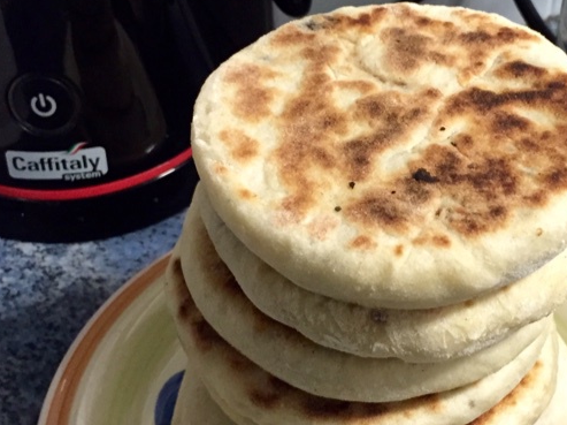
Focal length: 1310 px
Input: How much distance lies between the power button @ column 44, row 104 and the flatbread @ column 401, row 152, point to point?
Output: Just about 14.8 cm.
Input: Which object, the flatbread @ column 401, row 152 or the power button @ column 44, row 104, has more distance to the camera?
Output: The power button sits farther back.
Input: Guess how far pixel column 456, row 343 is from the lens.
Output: 34.8 cm from the camera.
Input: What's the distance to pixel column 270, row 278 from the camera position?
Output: Maybe 35.4 cm.
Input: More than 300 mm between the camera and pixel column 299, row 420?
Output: yep
